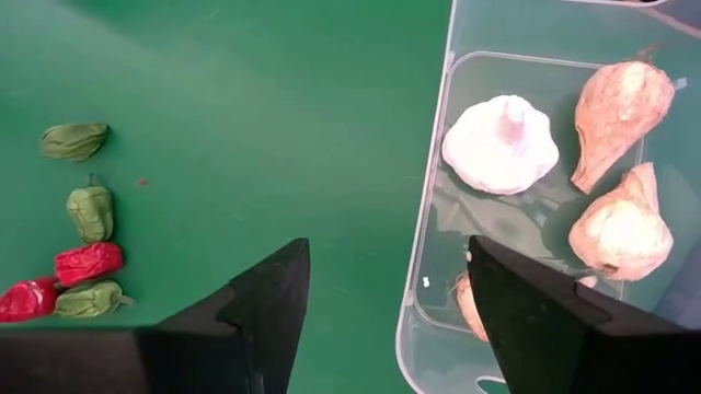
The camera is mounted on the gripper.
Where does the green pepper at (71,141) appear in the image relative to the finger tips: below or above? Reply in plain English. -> In the image, the green pepper at (71,141) is above the finger tips.
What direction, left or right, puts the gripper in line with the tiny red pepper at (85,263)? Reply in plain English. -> Measured against the claw, the tiny red pepper at (85,263) lies left.
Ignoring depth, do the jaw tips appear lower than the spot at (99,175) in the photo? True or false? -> True.
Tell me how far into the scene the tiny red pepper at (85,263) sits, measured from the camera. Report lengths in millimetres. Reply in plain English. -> Measured from the camera, the tiny red pepper at (85,263) is 222 mm away.
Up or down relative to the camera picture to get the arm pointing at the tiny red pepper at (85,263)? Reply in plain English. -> To point straight at the tiny red pepper at (85,263), the robot's hand shifts in its camera picture down.
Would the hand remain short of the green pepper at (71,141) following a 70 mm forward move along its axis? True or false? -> true
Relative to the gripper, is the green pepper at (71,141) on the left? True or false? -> true
